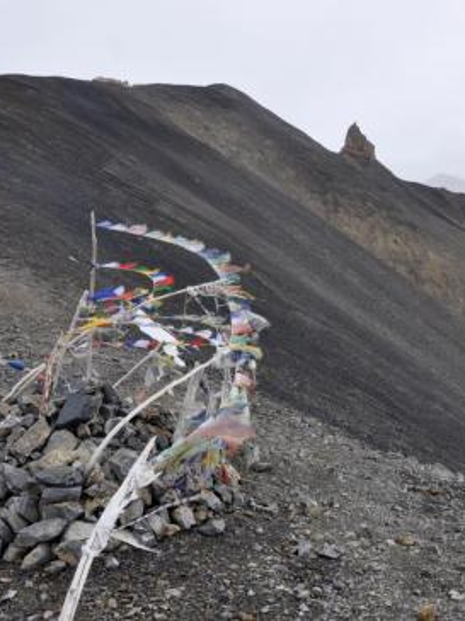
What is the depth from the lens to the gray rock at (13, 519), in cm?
508.2
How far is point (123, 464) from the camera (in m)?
5.477
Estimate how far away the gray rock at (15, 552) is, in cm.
503.5
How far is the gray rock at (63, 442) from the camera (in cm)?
553.9
